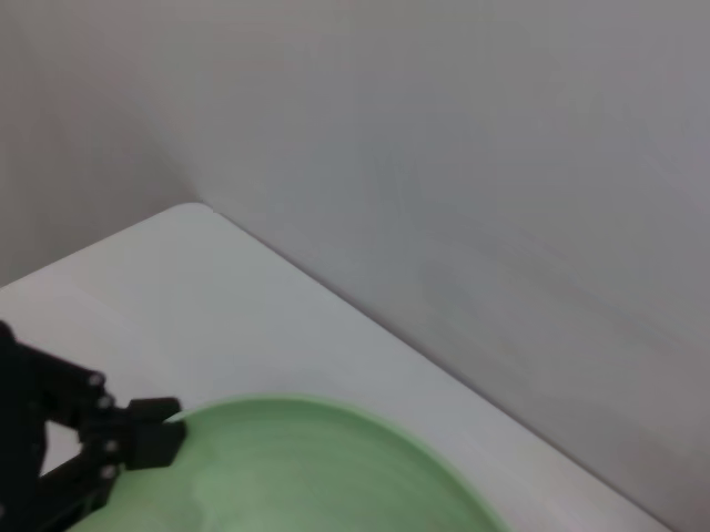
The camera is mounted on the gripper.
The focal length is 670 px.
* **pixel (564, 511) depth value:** 44 centimetres
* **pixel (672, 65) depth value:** 29 centimetres
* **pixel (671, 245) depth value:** 33 centimetres
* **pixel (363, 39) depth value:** 41 centimetres
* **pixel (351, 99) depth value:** 45 centimetres
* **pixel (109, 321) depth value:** 57 centimetres
